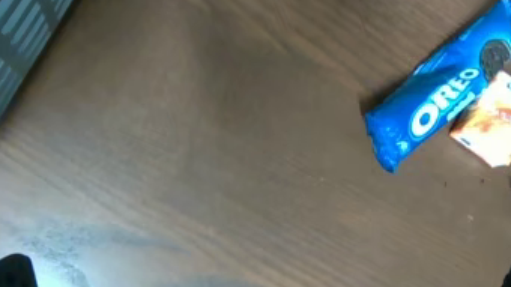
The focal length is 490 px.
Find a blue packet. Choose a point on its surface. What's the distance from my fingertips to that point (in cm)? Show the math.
Where the fingertips would meet: at (261, 283), depth ≈ 9.5 cm
Blue packet: at (448, 80), depth ≈ 41.2 cm
Ahead = object depth - fingertip depth = 41.2 - 9.5 = 31.7 cm
Right of the fingertips ≈ 15.5 cm
Down from the fingertips ≈ -6.0 cm
Straight-line distance = sqrt(ahead^2 + right^2 + down^2) = sqrt(31.7^2 + 15.5^2 + (-6.0)^2) = 35.8 cm
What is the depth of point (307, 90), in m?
0.419
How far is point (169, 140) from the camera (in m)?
0.387
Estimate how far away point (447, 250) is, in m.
0.432
